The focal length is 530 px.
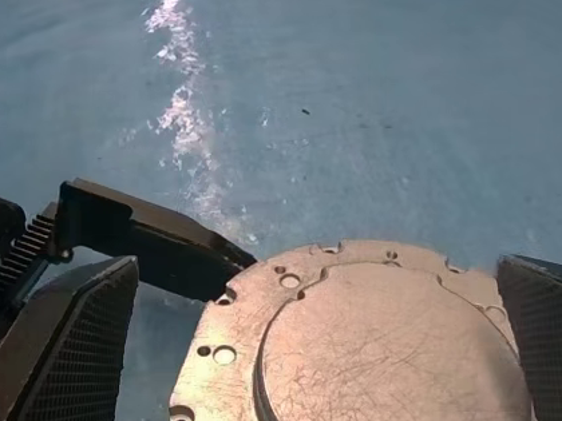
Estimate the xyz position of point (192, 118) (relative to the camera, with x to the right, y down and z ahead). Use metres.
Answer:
(-0.043, -0.044, 0.251)

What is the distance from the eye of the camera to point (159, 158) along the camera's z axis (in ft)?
0.758

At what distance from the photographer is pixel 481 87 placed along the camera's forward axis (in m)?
0.264

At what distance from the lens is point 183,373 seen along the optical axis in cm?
11.7

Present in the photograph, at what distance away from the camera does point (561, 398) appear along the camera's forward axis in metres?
0.082

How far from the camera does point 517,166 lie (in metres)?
0.225

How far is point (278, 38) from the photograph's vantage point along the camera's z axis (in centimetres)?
30.1

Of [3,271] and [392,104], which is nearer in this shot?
[3,271]

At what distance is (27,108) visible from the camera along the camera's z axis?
258mm

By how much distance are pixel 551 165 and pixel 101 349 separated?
0.675 ft

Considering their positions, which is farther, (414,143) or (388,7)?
(388,7)

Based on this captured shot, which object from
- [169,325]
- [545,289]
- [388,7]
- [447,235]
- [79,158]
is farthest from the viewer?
[388,7]

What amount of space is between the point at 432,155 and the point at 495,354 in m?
0.139

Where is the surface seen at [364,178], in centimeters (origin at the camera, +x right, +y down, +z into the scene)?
(3.5, -1.3, 22.1)

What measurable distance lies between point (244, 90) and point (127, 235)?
0.436 feet

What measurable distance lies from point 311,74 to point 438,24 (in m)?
0.089

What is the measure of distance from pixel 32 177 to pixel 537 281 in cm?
20.3

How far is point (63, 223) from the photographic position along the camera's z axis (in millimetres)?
154

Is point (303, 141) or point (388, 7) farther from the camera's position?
point (388, 7)

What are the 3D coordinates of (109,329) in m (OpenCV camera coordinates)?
(-0.028, 0.020, 0.085)

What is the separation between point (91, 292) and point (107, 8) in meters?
0.299

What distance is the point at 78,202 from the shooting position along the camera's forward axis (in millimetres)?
153

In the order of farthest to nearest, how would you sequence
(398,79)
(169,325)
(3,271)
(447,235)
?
1. (398,79)
2. (447,235)
3. (169,325)
4. (3,271)
